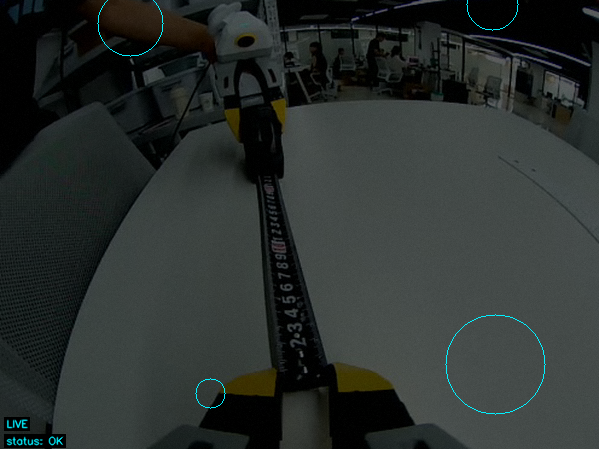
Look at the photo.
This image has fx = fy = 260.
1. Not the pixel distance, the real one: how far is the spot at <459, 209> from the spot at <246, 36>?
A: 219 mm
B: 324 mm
B: 324 mm
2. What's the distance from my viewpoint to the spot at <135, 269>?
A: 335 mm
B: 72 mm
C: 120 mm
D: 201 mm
D: 201 mm
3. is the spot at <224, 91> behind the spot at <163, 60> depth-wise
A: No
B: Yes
A: No
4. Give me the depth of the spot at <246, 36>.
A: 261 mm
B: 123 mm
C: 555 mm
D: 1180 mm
A: 261 mm
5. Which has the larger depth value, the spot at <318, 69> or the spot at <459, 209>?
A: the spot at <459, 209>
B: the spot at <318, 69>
B: the spot at <318, 69>
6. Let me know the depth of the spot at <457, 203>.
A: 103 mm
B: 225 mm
B: 225 mm
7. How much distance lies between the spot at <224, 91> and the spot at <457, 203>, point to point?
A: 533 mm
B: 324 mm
B: 324 mm
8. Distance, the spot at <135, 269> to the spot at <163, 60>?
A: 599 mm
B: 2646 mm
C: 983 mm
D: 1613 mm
B: 2646 mm
